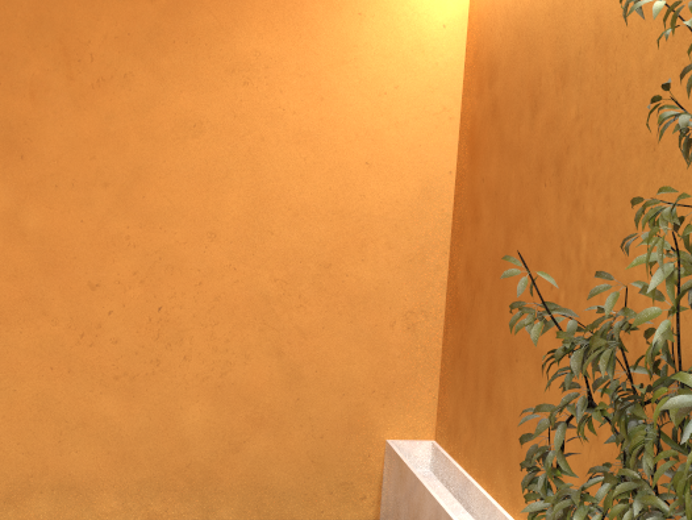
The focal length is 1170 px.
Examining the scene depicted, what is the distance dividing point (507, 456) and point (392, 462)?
1.02 m

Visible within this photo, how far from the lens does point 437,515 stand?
487 centimetres

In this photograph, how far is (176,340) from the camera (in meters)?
5.66

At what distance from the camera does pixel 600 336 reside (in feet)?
9.08

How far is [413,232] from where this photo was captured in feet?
19.1

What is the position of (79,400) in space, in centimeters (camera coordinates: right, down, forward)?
(-122, 64, 561)

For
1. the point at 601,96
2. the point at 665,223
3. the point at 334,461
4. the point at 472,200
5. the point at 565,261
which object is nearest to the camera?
the point at 665,223

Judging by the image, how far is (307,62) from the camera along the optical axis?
564 cm

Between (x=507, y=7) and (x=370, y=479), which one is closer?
(x=507, y=7)

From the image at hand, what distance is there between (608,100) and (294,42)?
2.11 metres

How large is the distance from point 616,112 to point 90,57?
2675 millimetres

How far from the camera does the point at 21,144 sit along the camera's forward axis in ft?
17.9

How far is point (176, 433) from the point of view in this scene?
5.70 meters

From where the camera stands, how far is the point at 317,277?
575cm

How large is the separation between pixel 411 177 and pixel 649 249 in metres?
3.57

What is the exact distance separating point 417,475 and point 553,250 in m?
1.39

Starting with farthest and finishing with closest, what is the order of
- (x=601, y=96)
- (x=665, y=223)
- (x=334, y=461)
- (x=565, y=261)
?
(x=334, y=461) > (x=565, y=261) > (x=601, y=96) > (x=665, y=223)

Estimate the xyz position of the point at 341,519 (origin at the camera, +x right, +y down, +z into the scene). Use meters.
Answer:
(-0.02, 1.27, 5.88)

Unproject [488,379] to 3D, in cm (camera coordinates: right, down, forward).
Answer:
(62, 52, 510)

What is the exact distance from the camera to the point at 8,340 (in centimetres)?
553

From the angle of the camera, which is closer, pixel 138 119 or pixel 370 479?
pixel 138 119

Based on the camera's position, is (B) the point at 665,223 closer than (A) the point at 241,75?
Yes

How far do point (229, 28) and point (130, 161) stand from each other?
78 cm
